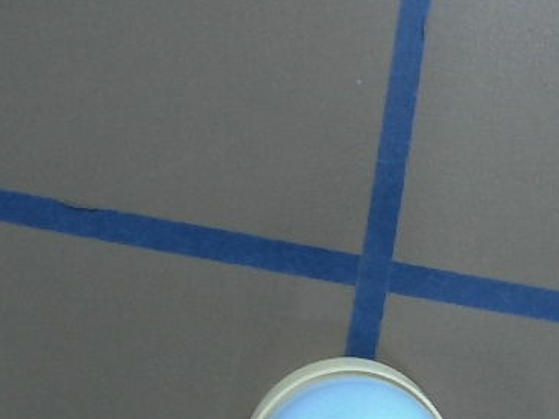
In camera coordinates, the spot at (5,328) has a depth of 22.1 cm.
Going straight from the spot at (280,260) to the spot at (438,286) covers 5.0 cm.
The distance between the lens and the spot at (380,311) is 22.0 cm.
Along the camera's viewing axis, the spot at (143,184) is 22.2 cm out.
